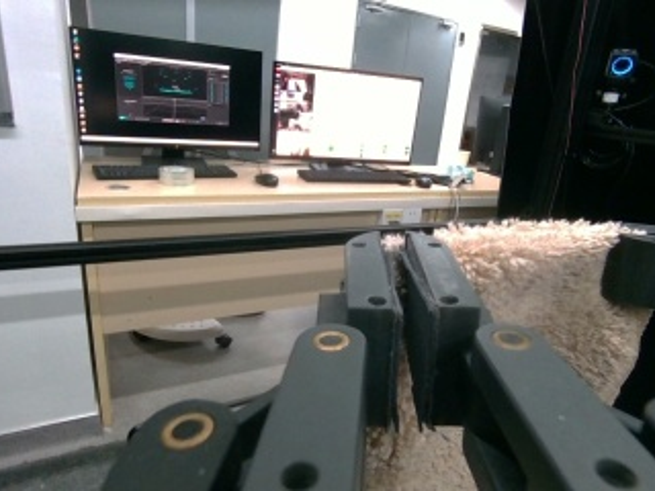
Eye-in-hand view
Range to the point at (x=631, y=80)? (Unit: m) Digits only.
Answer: 1.277
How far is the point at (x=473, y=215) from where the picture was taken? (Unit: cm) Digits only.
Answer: 174.8
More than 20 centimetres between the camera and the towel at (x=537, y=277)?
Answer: no
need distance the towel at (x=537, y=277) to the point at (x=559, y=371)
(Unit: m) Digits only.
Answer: 0.096
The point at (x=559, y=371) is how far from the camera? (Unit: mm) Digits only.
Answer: 60
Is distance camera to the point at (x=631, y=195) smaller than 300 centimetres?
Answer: yes
